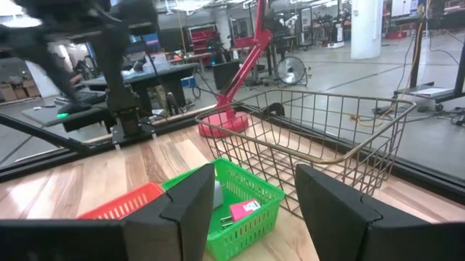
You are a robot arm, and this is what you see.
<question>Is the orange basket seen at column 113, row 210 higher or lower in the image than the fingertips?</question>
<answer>lower</answer>
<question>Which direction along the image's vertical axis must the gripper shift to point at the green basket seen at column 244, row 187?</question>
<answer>down</answer>
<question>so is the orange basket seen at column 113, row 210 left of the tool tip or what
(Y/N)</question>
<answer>Y</answer>
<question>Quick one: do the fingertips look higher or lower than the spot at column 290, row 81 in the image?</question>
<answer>lower</answer>
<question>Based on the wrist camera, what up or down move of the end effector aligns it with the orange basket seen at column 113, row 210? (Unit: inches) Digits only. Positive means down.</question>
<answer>6.5</answer>
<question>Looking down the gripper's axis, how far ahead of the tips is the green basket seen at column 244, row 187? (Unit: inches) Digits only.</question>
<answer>8.6</answer>
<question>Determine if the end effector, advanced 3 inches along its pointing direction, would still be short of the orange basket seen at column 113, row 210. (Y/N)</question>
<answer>Y</answer>
